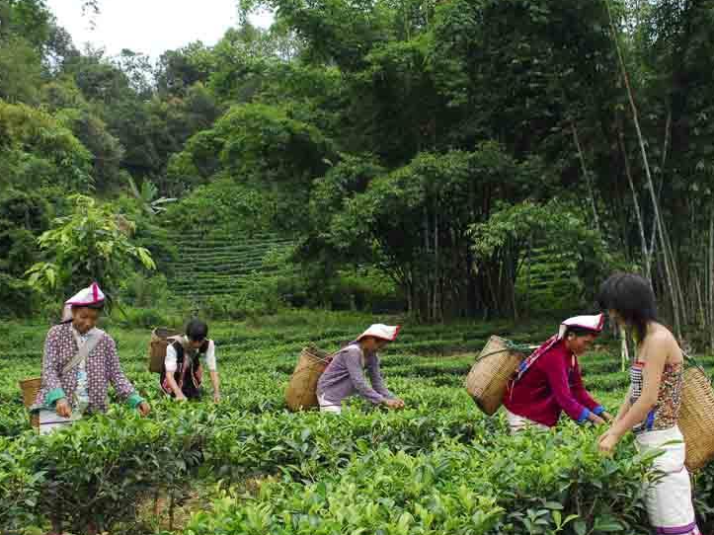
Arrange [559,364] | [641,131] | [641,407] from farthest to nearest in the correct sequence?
[641,131], [559,364], [641,407]

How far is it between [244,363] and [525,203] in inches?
198

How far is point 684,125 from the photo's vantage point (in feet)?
36.3

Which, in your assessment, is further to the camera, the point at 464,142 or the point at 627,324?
the point at 464,142

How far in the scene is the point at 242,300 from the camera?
1927cm

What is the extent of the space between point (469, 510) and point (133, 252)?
878 centimetres

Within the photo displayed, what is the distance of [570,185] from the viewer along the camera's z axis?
1276 centimetres

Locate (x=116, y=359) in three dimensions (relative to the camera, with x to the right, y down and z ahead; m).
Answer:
(-1.51, 0.58, 4.70)

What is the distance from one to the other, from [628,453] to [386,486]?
3.87 ft

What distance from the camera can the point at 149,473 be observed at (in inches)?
158

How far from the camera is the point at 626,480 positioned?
10.5 feet

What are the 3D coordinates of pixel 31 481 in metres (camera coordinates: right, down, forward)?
(-1.49, 0.98, 3.41)

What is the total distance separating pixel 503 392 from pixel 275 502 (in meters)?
1.95

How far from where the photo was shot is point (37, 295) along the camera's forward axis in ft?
56.4

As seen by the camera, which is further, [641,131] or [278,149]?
[278,149]

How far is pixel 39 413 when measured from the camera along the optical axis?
4504mm

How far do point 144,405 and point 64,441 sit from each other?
876 millimetres

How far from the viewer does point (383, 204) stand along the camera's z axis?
1297 centimetres

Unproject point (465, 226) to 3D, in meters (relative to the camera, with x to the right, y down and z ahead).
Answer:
(2.20, -0.83, 15.17)

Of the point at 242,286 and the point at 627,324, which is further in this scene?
the point at 242,286

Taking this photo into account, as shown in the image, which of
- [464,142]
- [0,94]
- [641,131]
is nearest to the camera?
[641,131]

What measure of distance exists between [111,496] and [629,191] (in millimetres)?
10075

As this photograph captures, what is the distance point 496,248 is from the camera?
48.5ft
